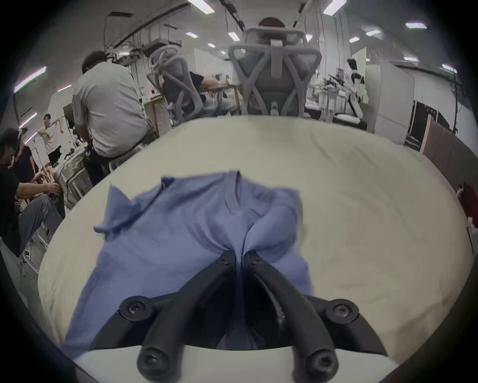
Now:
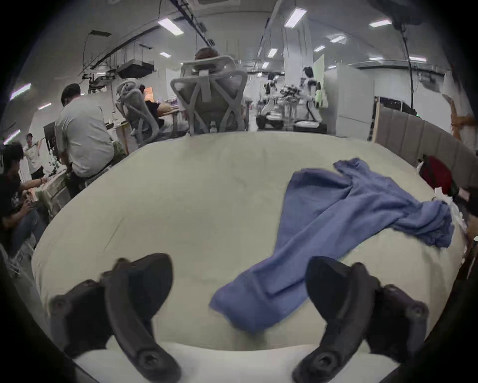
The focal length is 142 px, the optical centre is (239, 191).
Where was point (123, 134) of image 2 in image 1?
[153, 110]
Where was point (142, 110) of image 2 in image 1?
[185, 81]
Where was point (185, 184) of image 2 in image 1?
[320, 189]
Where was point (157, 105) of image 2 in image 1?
[202, 78]
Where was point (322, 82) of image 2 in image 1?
[364, 76]
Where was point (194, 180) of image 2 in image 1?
[327, 183]
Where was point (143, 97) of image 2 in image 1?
[186, 66]
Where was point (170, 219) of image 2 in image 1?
[347, 259]
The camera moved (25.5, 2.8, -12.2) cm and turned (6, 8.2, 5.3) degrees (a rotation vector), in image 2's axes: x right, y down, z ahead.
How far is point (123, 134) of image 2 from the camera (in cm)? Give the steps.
Same point in image 1: (153, 110)
Lens distortion: too large to triangulate
Depth by eye ≈ 158.0 cm
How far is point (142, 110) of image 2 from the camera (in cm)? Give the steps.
Same point in image 1: (185, 81)
Lens distortion: too large to triangulate
Depth by eye ≈ 97.7 cm
